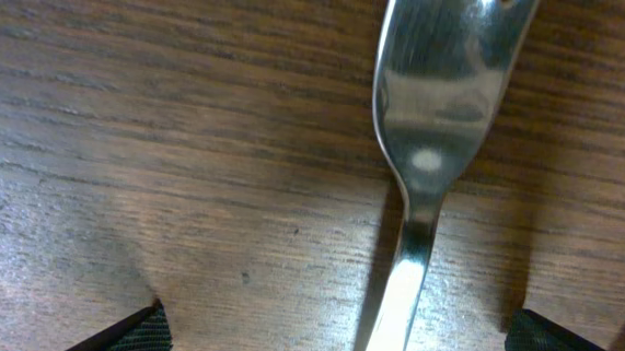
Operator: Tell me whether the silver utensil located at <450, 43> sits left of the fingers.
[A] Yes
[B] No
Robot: B
